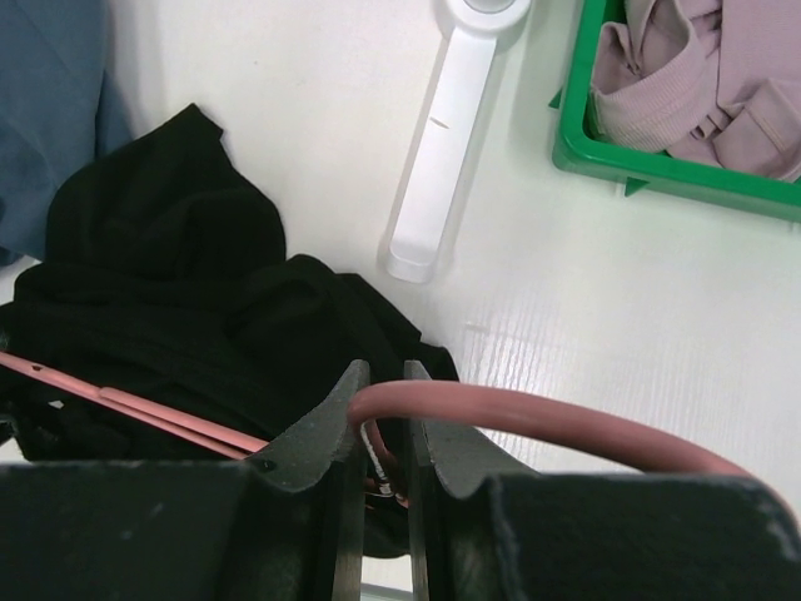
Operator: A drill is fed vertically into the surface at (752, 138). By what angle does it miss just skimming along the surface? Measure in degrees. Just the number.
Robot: 56
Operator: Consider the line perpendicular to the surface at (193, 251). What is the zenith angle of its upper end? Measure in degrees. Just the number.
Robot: 42
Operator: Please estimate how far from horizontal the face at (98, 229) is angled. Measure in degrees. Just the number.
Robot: 20
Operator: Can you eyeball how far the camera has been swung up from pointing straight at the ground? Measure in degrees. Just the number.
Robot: 3
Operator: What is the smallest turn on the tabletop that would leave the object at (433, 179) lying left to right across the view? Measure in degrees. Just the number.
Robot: 74
